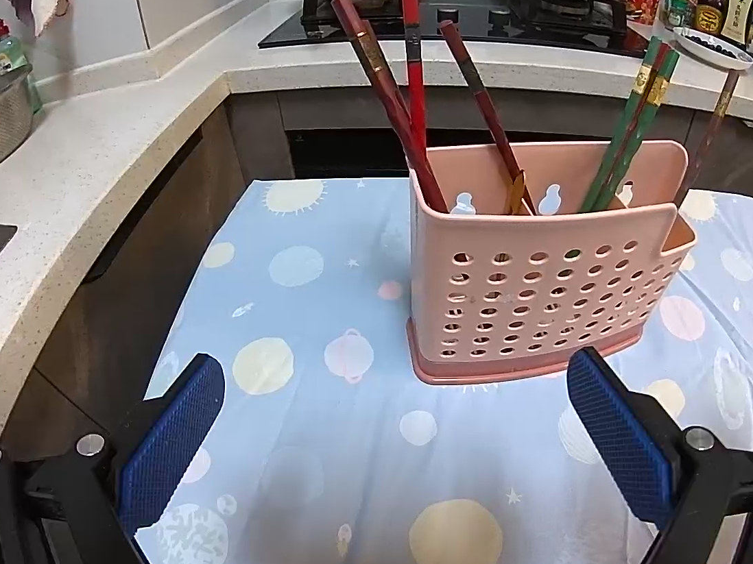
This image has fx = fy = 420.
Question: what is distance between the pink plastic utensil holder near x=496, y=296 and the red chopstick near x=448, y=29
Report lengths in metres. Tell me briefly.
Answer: roughly 0.137 m

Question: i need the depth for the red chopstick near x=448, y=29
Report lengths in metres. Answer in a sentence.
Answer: It's 0.180 m away.

